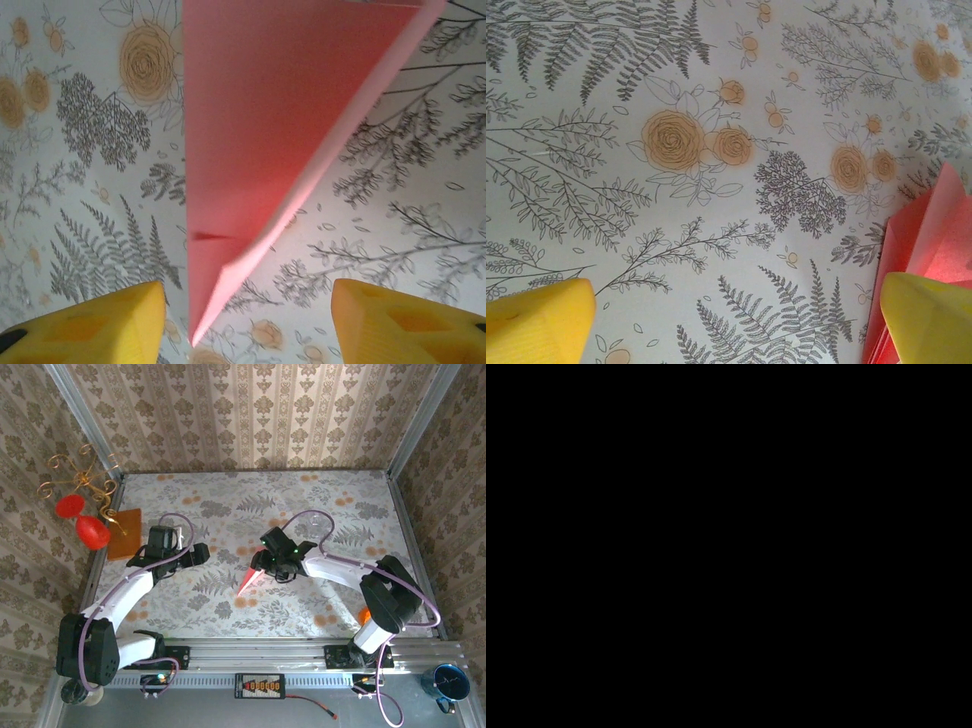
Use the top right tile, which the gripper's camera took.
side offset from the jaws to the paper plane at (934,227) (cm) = right by 17.0
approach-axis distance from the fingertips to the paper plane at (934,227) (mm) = 138
